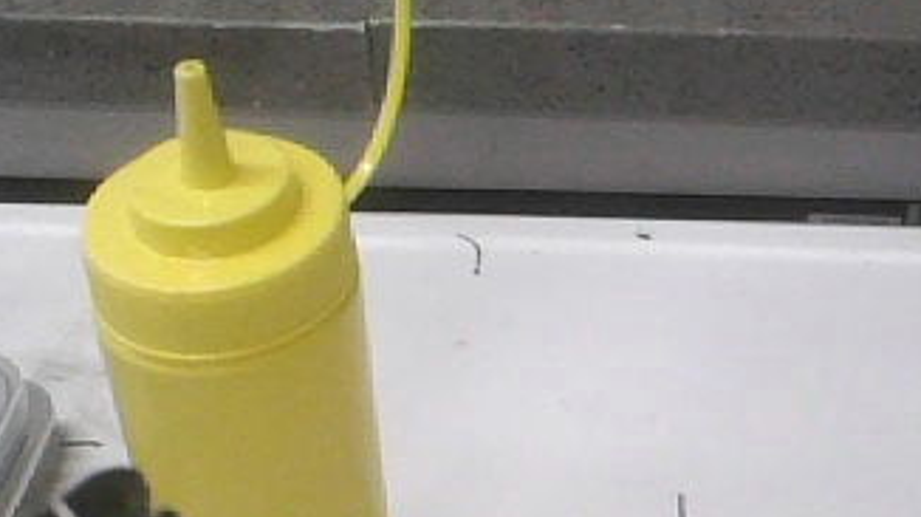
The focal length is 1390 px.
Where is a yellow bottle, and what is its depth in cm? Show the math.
Pixel: (221, 252)
Edges: (93, 293), (361, 307)
Size in pixels = sqrt((361 - 93)^2 + (307 - 293)^2) = 268 px
Actual size: about 6.1 cm
Distance from the camera = focal length * actual size / size in pixels = 1390 * 6.1 / 268 = 31.6 cm
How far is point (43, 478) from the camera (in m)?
0.467
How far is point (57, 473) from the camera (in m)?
0.469
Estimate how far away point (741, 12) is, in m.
0.532
